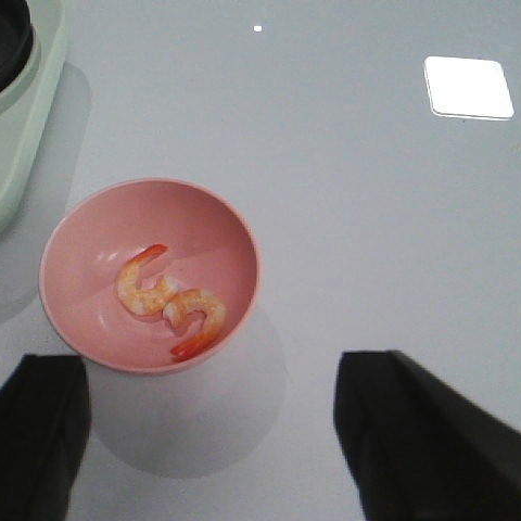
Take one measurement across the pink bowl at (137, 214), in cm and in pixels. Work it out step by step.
True span ≈ 13.3 cm
Opposite edges: (39, 276), (258, 276)
Span in pixels = 258 − 39 = 219 px
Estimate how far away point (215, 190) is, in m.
0.434
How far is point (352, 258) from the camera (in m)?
0.403
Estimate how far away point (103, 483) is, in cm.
32.3
